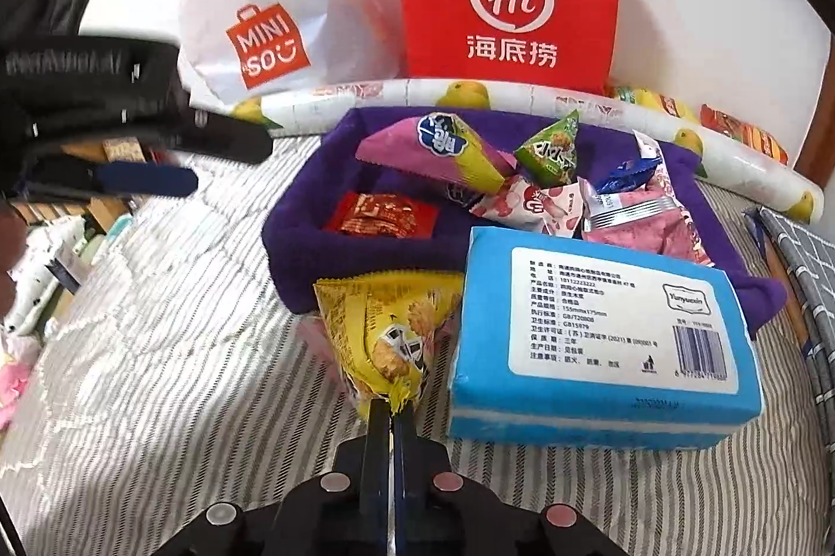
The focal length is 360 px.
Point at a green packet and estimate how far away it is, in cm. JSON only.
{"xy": [552, 153], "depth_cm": 24.1}
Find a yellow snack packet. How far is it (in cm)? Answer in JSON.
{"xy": [390, 329], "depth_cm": 15.2}
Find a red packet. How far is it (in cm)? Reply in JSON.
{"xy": [381, 214], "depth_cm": 22.6}
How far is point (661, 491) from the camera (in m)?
0.132
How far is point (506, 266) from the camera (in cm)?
15.1
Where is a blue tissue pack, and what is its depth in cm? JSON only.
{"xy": [602, 341], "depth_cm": 12.4}
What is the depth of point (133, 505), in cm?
15.2
